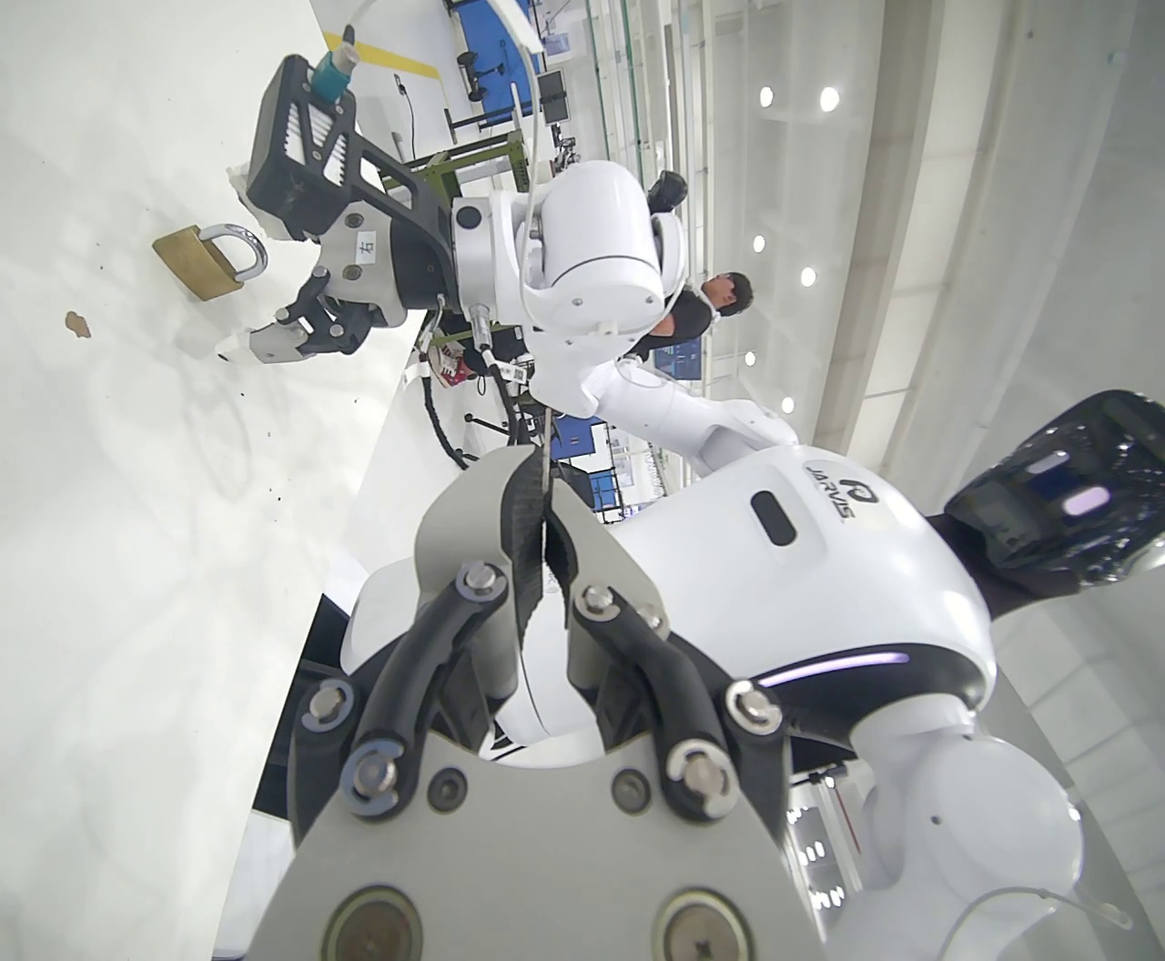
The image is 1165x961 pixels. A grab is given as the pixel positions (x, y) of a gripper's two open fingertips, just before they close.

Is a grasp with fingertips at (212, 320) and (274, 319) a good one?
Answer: No

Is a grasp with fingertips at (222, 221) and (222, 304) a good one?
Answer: Yes

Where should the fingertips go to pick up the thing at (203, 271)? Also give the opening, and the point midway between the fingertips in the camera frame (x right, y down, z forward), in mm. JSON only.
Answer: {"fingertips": [[167, 207], [266, 302]], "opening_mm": 82, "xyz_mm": [-216, -147, 271]}

